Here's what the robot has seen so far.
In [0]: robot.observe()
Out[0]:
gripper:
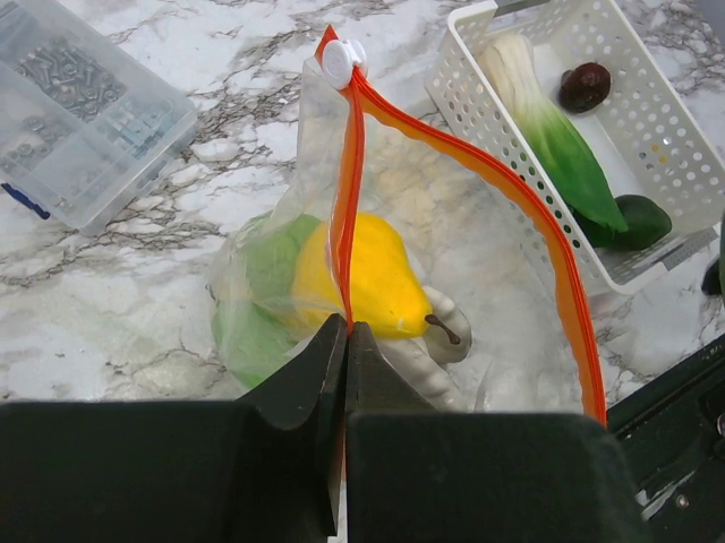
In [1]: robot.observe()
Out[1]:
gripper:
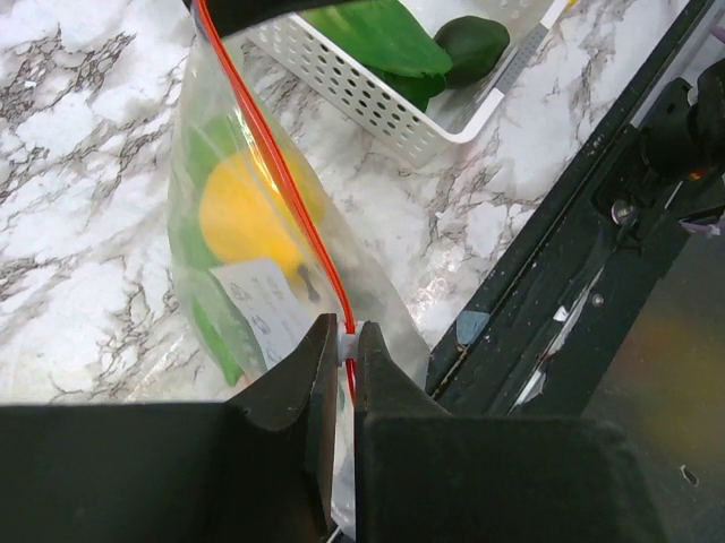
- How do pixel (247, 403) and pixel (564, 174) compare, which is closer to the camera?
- Pixel (247, 403)
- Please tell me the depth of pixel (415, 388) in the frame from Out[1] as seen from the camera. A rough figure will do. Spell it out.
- Nine centimetres
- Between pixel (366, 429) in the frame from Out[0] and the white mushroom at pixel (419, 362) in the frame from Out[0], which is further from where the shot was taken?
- The white mushroom at pixel (419, 362) in the frame from Out[0]
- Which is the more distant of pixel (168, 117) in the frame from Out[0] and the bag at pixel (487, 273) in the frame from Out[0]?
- The bag at pixel (487, 273) in the frame from Out[0]
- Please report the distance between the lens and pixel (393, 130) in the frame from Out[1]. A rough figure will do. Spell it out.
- Thirty-eight centimetres
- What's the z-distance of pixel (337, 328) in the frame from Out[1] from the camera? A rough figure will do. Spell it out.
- Thirteen centimetres
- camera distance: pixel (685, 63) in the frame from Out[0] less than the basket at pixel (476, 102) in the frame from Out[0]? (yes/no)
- No
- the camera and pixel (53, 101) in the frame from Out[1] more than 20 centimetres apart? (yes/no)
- Yes
